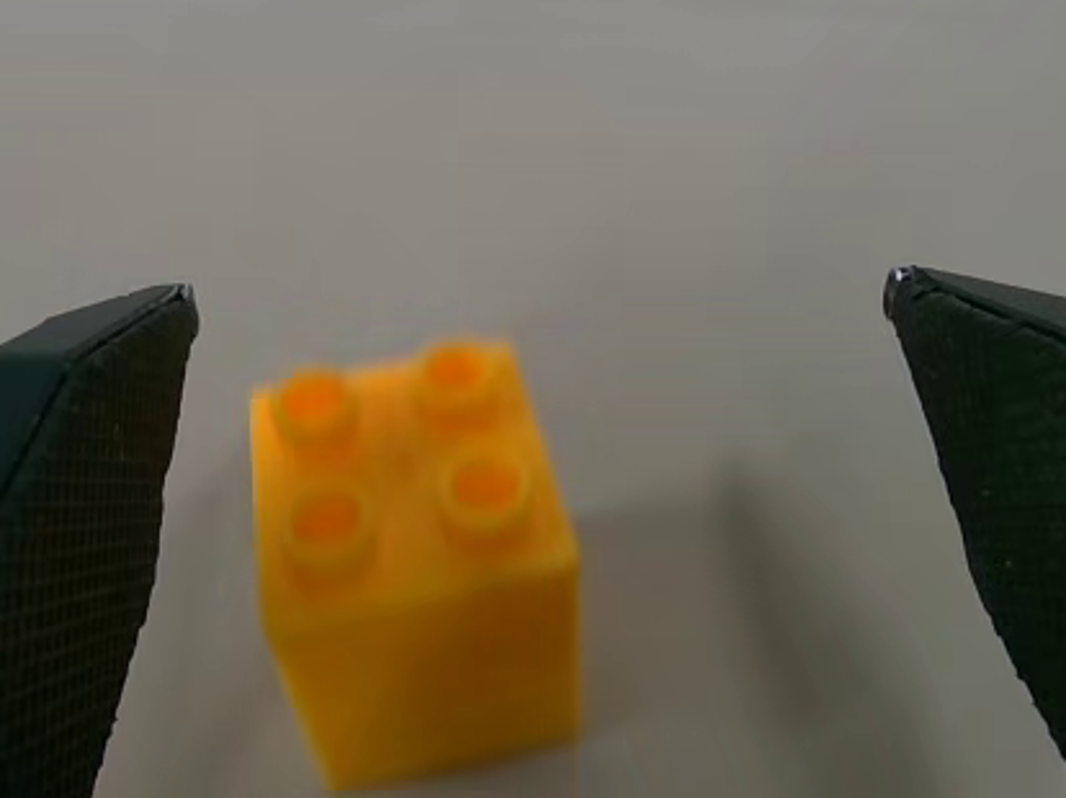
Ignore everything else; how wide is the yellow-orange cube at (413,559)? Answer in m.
About 0.032 metres.
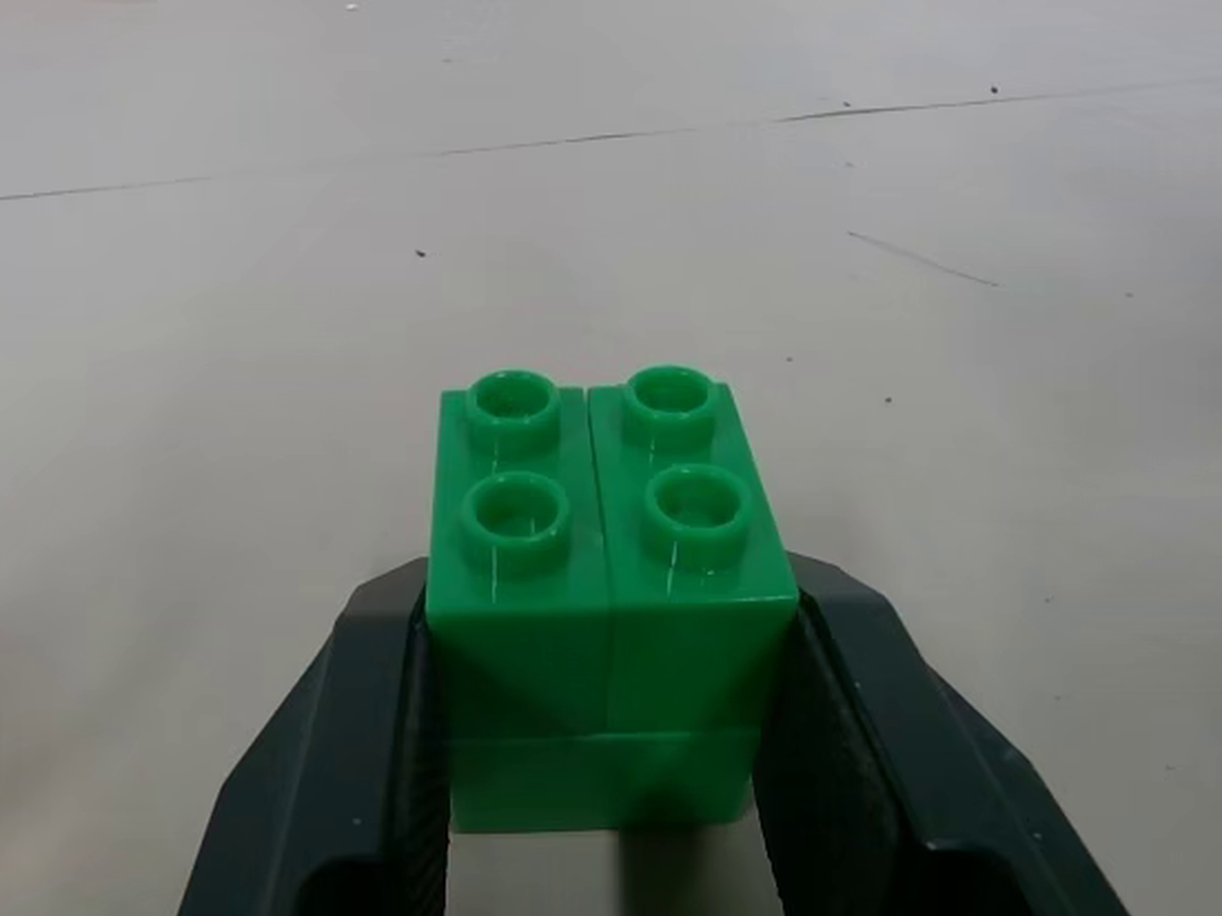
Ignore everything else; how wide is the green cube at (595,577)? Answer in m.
About 0.032 metres.
